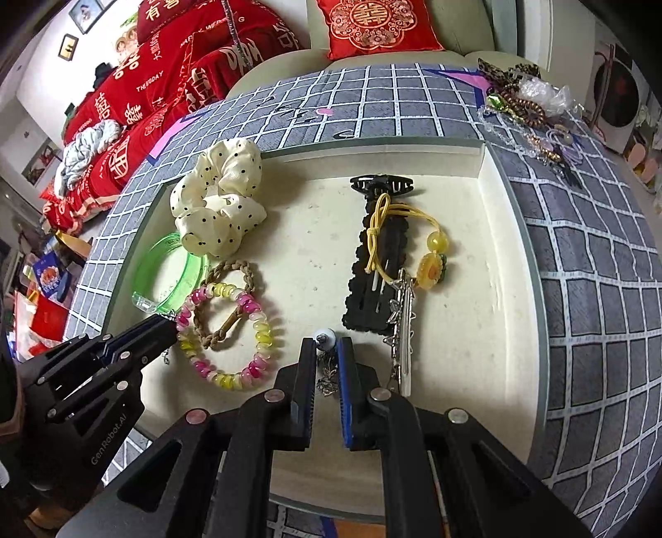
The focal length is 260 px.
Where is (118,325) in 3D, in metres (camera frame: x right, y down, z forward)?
(-0.177, 0.036, 0.164)

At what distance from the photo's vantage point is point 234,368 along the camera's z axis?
0.141 m

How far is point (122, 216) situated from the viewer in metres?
0.288

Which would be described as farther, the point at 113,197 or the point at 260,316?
the point at 113,197

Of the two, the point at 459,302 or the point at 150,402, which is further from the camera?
the point at 150,402

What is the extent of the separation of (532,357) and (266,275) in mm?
158

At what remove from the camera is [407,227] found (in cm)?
13.9

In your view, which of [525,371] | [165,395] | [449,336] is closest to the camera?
[525,371]

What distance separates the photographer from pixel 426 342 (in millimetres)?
121

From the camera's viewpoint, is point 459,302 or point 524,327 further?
point 459,302

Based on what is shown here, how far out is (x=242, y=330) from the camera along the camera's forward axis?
15.0 cm

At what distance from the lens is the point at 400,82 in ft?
0.798

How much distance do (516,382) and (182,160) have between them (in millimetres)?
421

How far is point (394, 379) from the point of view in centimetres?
11.5

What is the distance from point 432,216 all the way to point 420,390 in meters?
0.106

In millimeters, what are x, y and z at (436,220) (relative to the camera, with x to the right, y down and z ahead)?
(66, -37, 137)

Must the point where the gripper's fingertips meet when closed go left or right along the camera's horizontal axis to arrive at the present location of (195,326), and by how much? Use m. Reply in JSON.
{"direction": "left", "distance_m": 0.088}

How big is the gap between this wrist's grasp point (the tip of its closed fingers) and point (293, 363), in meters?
0.020

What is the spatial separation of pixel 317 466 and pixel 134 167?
148.6cm

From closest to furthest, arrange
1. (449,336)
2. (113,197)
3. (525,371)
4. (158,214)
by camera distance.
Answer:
(525,371)
(449,336)
(158,214)
(113,197)

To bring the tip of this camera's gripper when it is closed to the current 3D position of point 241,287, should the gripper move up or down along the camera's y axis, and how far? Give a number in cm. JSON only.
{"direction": "up", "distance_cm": 3.4}

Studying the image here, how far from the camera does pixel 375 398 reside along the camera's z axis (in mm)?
77

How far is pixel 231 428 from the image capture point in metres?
0.068

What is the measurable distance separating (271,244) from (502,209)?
15.3 cm

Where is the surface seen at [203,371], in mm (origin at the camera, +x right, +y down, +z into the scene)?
(-74, 55, 138)

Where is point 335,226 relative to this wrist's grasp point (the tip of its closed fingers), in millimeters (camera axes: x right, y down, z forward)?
(6, -74, 35)

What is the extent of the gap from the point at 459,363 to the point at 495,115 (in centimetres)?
25.8
